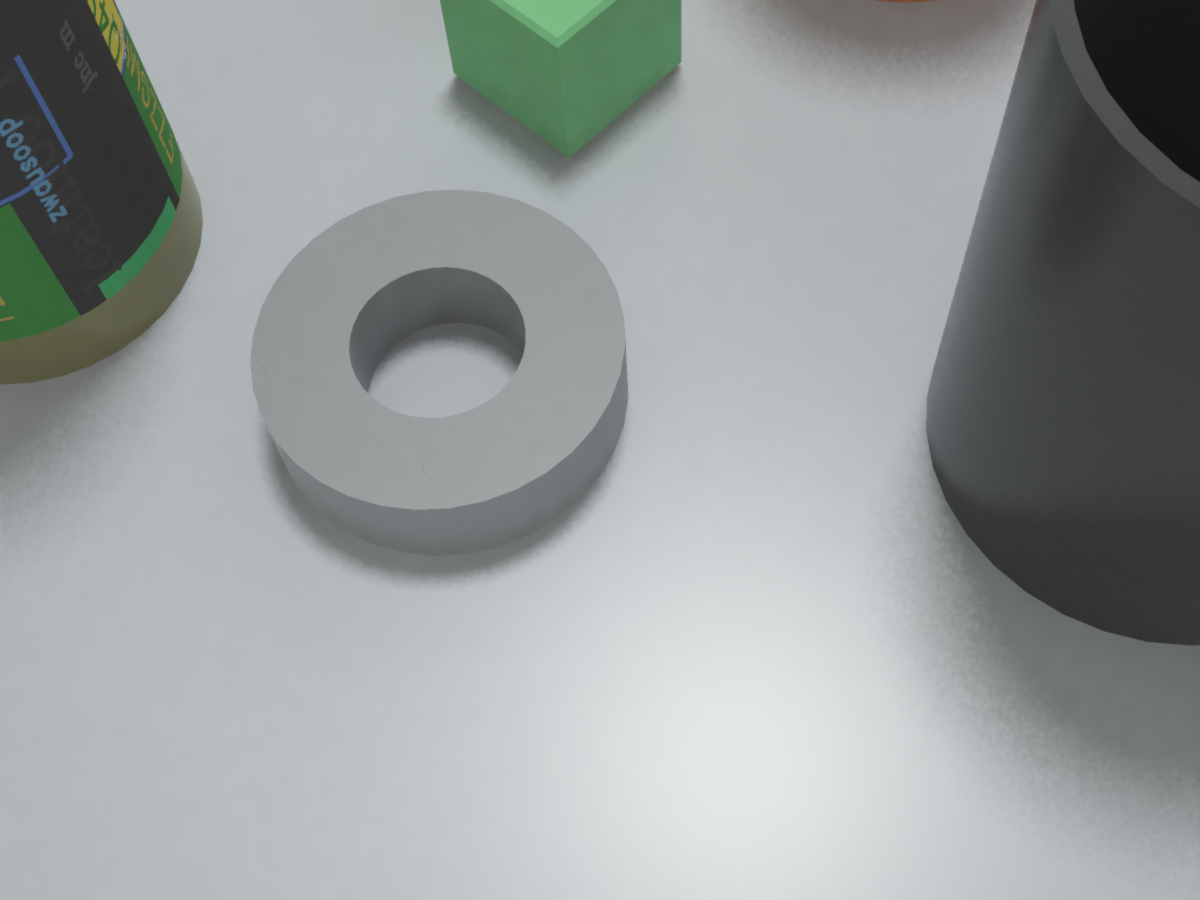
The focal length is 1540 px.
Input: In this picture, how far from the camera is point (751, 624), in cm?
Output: 26.9 cm, roughly.
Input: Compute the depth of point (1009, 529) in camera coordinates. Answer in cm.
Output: Approximately 25.9 cm.
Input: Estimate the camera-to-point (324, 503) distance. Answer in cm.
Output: I'd say 27.5 cm.
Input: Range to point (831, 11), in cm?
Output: It's 33.5 cm away.
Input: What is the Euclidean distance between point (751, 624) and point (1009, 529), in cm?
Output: approx 4.7 cm
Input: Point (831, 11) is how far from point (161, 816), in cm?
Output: They're about 21.4 cm apart.
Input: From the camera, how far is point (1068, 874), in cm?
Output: Roughly 24.6 cm from the viewpoint.
